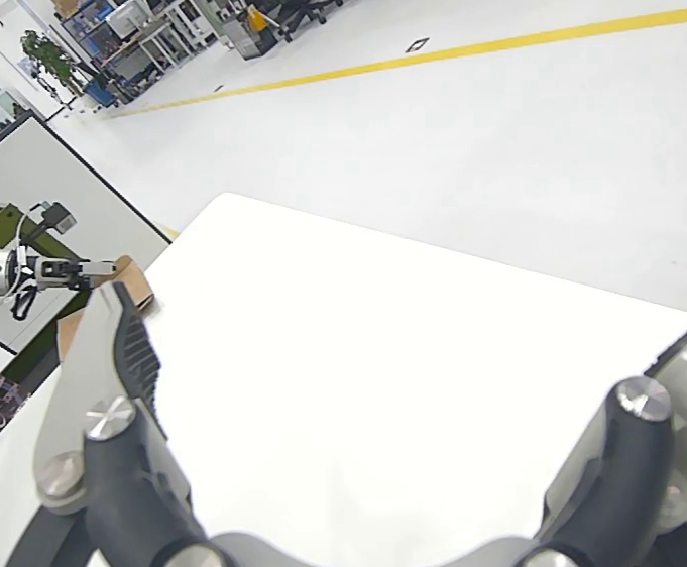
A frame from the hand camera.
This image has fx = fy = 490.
How far is point (643, 468) from where the picture was taken?
Answer:
Roughly 0.2 ft.
When you look at this photo, can you tell me which of the two, point (30, 445) or point (607, 63), is positioned farther away from the camera that took it?
Answer:
Point (607, 63).
As seen in the photo, which lies farther from the camera: point (337, 86) or point (94, 243)?
Answer:
Point (337, 86).
i need the depth for point (259, 185)
Answer:
Roughly 7.9 ft.
